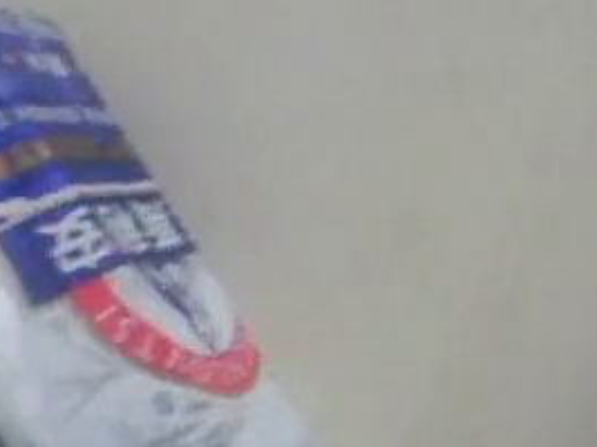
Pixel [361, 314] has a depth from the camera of 170 millimeters.
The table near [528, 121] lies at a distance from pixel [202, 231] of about 53 millimeters.
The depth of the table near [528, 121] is 172 millimeters.
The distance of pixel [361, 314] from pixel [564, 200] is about 35 millimeters.
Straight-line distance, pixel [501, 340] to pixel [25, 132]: 79 millimeters.
